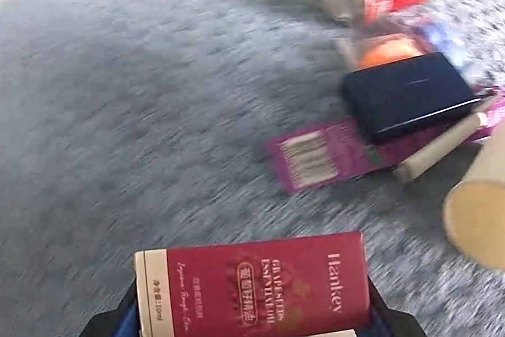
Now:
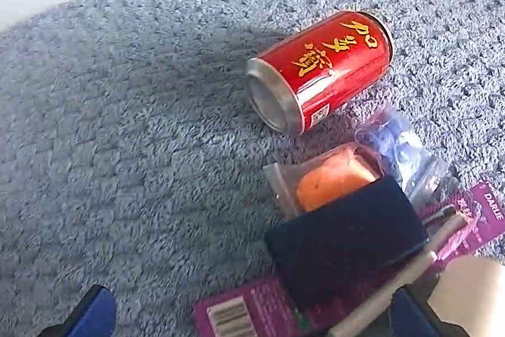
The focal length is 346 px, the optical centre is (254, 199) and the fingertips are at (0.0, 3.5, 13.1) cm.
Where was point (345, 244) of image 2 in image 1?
[411, 90]
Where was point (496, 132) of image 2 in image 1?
out of view
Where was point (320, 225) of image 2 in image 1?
[389, 75]
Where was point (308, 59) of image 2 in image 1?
out of view
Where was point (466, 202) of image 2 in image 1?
[502, 93]
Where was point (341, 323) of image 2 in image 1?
[412, 157]
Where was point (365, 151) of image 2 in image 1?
[418, 41]
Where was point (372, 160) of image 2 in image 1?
[424, 47]
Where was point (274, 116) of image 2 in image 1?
[342, 9]
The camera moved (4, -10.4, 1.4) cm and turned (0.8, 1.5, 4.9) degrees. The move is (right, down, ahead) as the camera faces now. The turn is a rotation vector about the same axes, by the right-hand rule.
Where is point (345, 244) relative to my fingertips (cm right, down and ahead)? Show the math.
Same point in image 1: (411, 90)
Lens distortion: too large to triangulate
Depth ≈ 19.2 cm
Right of the camera ≈ 5.3 cm
Down from the camera ≈ 2.6 cm
From the fingertips = (right, down, depth) − fingertips = (5.3, 2.6, 19.2) − (0.0, 3.5, 13.1) = (5.3, -0.9, 6.1) cm
Between the fingers? no
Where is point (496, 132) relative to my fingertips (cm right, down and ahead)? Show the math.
Same point in image 1: out of view, so can't triangulate
Depth ≈ 24.5 cm
Right of the camera ≈ 21.4 cm
Down from the camera ≈ -5.9 cm
From the fingertips = (right, down, depth) − fingertips = (21.4, -5.9, 24.5) − (0.0, 3.5, 13.1) = (21.4, -9.4, 11.4) cm
Between the fingers? no
